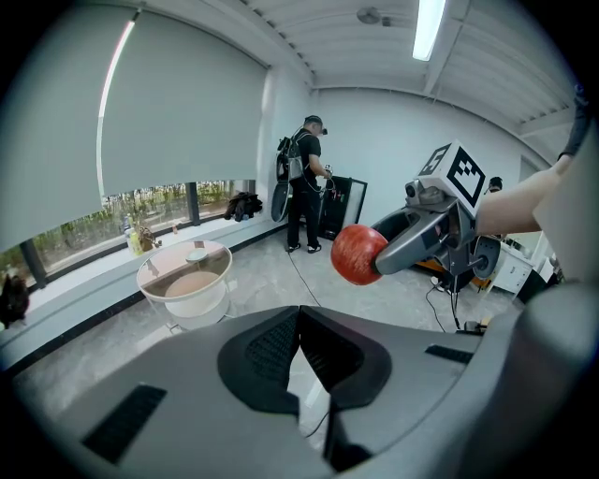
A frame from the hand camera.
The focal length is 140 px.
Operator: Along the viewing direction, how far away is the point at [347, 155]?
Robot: 243.1 centimeters
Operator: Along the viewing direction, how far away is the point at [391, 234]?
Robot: 21.6 centimeters
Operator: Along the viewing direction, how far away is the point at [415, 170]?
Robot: 197.7 centimeters
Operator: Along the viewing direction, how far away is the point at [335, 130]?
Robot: 234.6 centimeters
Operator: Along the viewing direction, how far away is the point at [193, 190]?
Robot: 131.9 centimeters
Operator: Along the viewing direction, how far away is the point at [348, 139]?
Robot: 231.8 centimeters
